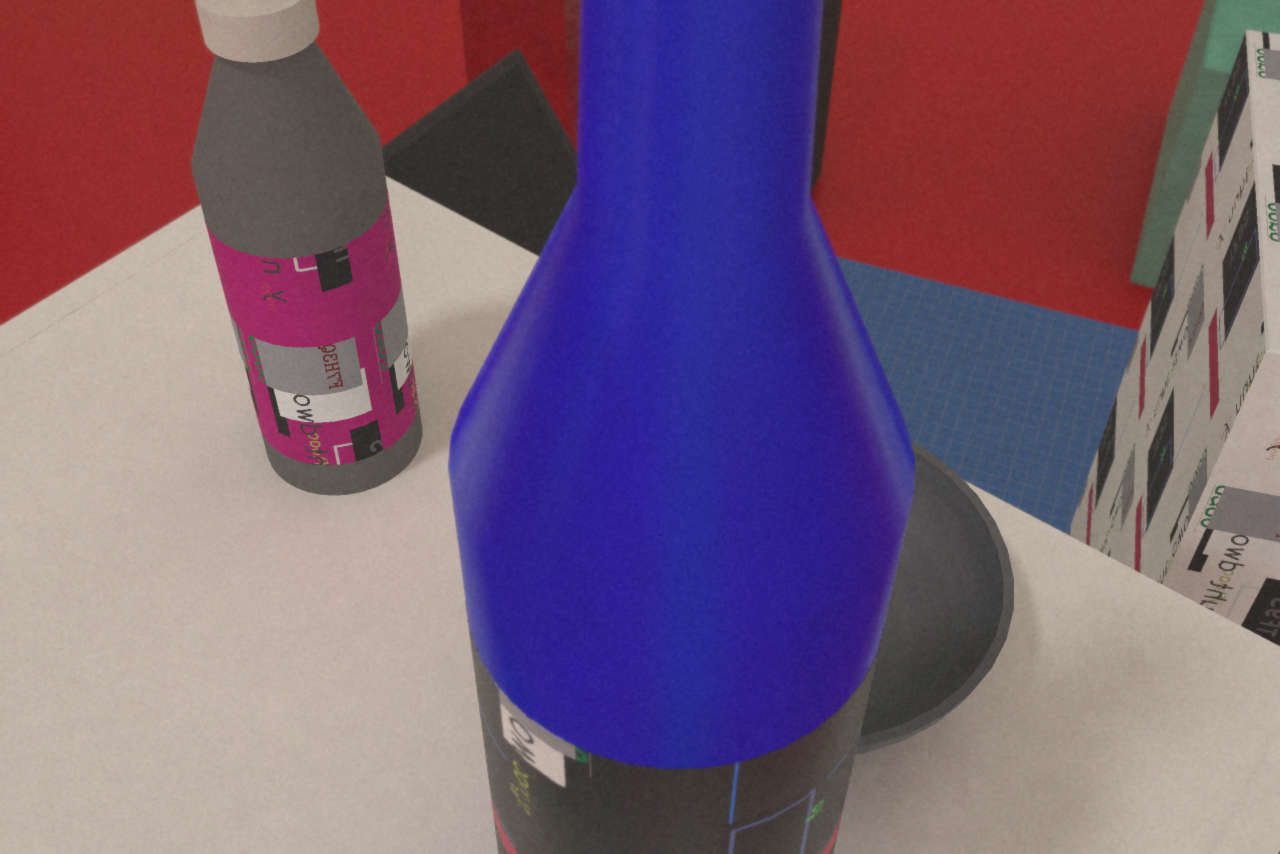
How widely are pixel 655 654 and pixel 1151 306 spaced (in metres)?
0.504

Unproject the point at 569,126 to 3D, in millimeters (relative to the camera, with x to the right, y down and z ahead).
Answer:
(-106, -453, 2136)

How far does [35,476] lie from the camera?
475mm

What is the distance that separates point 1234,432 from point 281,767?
309 mm

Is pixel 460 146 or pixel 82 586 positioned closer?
pixel 82 586

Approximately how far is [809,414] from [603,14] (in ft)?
0.207

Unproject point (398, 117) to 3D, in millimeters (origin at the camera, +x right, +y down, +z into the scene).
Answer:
(-422, -541, 2477)

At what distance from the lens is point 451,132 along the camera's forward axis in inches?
41.35

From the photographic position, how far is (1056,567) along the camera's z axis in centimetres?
45.2

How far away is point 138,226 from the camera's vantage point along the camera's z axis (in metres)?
2.259

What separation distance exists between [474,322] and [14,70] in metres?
2.383

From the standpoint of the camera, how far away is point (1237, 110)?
0.540 metres

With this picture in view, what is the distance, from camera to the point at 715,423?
192 mm

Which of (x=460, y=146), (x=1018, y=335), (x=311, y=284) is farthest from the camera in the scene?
(x=1018, y=335)

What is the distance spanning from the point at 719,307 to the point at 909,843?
245 mm

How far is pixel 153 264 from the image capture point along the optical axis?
0.552m

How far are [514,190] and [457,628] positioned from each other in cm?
70.1

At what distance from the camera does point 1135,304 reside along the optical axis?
2.150 metres

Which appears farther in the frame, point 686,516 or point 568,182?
point 568,182

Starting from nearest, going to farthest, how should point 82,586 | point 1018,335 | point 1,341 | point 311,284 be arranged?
point 311,284 → point 82,586 → point 1,341 → point 1018,335

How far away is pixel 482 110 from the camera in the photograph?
3.517ft

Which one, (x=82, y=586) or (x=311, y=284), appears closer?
(x=311, y=284)

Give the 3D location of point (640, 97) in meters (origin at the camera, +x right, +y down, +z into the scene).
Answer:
(0.000, -0.039, 0.169)
